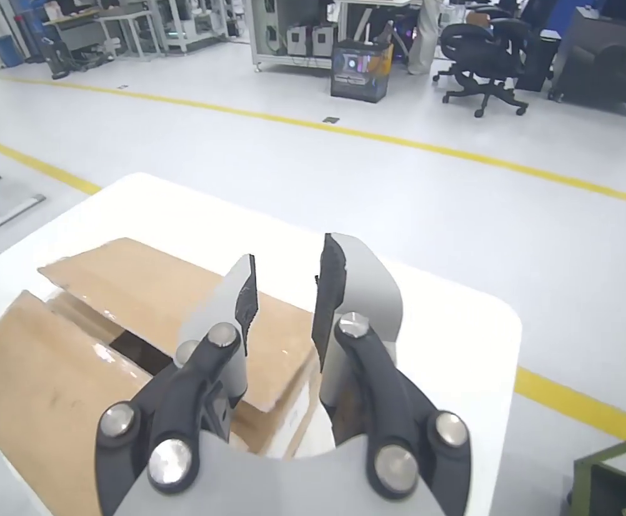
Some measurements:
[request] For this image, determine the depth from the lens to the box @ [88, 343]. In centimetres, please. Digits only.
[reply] 27
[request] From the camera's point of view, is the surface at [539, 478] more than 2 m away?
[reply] No
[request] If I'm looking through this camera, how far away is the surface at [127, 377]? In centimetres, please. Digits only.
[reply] 25
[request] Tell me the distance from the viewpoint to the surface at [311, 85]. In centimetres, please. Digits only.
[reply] 299
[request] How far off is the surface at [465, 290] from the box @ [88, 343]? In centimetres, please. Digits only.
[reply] 54
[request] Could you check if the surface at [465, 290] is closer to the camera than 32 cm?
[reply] No
